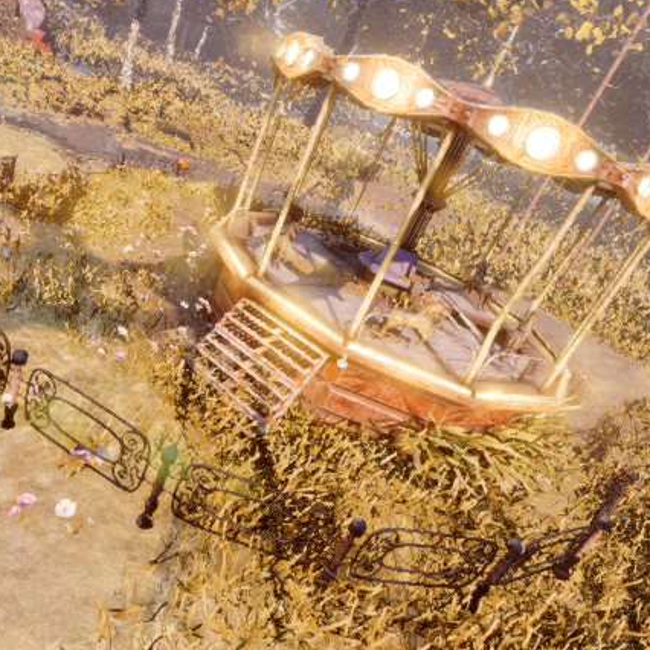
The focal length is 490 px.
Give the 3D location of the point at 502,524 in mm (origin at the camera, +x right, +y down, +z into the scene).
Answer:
(2730, 3115, 8374)

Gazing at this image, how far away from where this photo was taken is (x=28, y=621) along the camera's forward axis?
3866mm

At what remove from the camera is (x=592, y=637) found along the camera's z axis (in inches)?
271

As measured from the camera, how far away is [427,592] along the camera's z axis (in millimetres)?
6325

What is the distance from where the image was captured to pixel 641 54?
164 ft

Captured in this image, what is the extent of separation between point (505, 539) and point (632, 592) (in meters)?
2.14

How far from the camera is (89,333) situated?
7.49 metres

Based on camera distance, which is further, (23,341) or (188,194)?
(188,194)

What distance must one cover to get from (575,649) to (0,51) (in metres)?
35.6

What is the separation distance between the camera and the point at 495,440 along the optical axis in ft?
29.1

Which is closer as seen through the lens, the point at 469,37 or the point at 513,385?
the point at 513,385

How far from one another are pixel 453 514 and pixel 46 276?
25.8 feet

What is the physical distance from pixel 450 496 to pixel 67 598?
609 centimetres

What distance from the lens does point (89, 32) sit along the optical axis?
173 ft

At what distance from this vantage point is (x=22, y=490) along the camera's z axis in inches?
187

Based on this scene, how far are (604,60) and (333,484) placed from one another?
6201 cm

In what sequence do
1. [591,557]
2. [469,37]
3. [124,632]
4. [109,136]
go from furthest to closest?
[469,37]
[109,136]
[591,557]
[124,632]

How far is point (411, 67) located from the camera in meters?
6.18

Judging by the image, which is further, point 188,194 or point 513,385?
point 188,194

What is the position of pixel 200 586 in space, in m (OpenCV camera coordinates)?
(-1.15, 2.35, 4.45)

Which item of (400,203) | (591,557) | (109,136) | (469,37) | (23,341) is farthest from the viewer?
(469,37)

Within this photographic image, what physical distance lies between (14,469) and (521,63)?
211 feet

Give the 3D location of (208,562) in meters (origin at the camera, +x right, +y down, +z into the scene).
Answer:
(-1.22, 2.42, 5.04)
